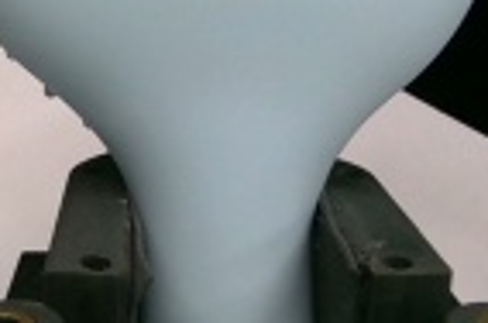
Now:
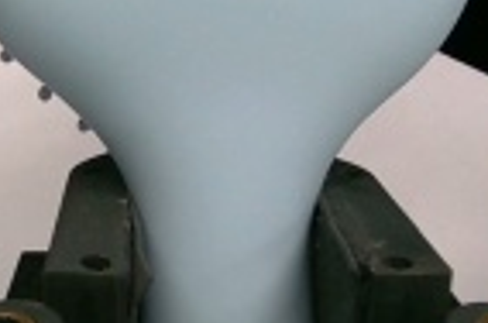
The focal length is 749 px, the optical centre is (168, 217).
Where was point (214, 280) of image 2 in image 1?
moved
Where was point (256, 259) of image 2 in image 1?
moved
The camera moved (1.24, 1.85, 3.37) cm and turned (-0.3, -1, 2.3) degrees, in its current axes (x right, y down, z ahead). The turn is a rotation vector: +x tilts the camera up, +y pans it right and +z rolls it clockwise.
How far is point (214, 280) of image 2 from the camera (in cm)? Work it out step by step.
In image 1: it moved, so can't triangulate
Estimated depth ≈ 9.3 cm
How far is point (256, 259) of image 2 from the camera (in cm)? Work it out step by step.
In image 1: it moved, so can't triangulate
Estimated depth ≈ 9.3 cm
